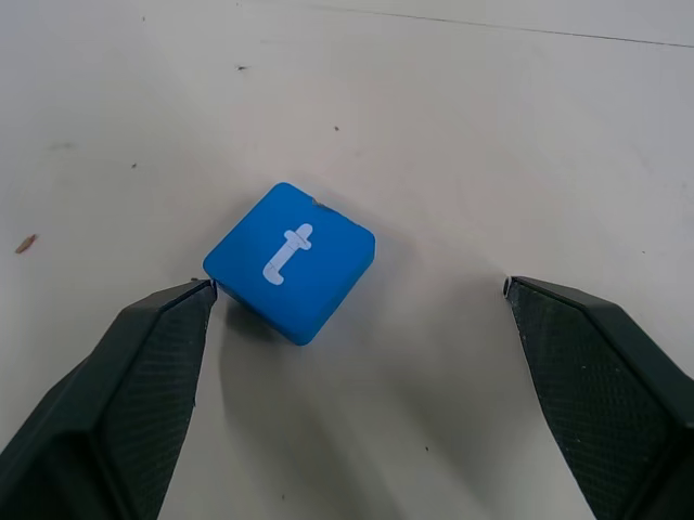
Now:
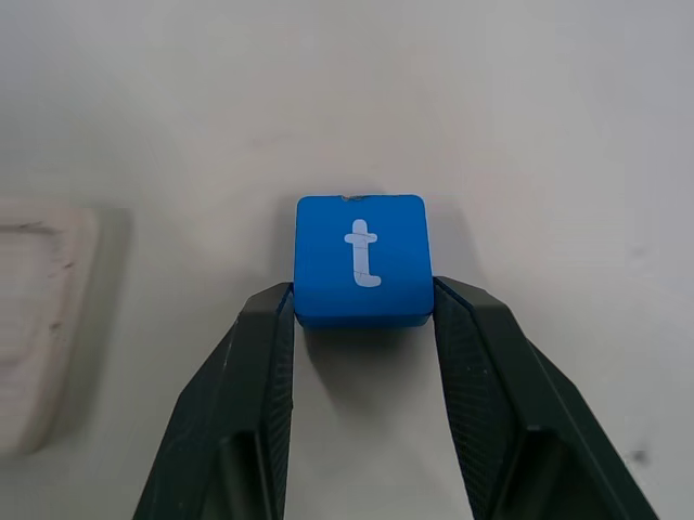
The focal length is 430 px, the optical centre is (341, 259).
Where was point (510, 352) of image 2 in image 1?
on the gripper
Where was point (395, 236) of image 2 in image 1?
moved
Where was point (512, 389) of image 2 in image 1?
on the gripper
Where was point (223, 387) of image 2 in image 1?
on the gripper
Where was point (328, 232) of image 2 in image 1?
moved
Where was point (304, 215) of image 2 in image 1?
moved
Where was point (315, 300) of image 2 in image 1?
moved
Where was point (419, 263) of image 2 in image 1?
moved
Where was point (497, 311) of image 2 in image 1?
on the gripper
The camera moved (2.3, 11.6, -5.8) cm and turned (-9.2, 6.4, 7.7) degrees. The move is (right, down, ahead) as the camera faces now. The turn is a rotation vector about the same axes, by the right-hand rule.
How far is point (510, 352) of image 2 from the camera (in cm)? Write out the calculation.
In image 1: it moves with the camera, so can't triangulate
Depth by eye ≈ 6.7 cm
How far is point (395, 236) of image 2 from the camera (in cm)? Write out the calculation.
In image 1: it moved, so can't triangulate
Depth by eye ≈ 10.4 cm
